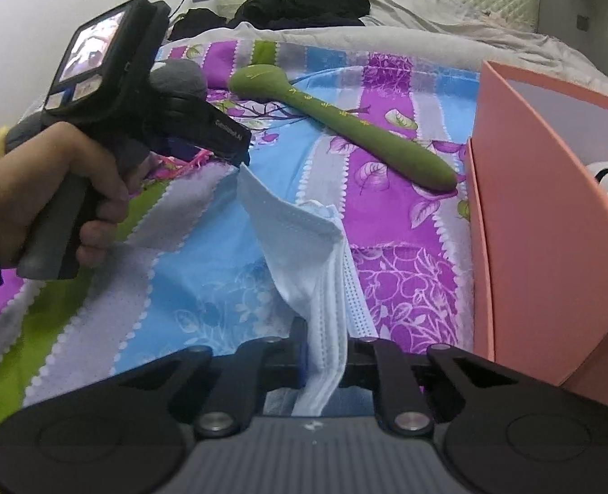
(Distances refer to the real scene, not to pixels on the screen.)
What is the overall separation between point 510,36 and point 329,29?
52.6cm

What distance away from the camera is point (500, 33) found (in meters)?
0.658

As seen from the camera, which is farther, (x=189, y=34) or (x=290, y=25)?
(x=189, y=34)

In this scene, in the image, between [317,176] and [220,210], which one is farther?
[317,176]

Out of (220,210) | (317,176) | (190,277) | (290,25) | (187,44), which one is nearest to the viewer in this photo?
(190,277)

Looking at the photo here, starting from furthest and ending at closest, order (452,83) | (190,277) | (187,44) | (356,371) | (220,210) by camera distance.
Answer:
(187,44) → (452,83) → (220,210) → (190,277) → (356,371)

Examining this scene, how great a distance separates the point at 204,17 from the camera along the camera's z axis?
1.471 m

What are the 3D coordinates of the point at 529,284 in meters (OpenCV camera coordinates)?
(0.089, 0.015, 0.111)

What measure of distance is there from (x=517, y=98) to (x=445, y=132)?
0.269 m

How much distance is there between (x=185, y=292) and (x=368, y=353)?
13.5 centimetres

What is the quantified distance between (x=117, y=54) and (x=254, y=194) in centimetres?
11.4

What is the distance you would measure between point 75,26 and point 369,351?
1809 millimetres

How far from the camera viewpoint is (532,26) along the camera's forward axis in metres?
1.223

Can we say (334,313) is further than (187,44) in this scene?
No

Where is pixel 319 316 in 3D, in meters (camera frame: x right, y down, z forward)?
(0.006, 0.025, 0.121)

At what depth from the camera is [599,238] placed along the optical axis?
6.3 centimetres

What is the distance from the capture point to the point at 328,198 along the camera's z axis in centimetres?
28.3

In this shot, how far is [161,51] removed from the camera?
618 mm

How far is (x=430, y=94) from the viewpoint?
467mm

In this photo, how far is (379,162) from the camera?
32.2cm

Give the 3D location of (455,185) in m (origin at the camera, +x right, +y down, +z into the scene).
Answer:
(0.136, -0.055, 0.277)

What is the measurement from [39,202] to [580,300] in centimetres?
24.0

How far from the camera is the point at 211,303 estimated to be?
193mm
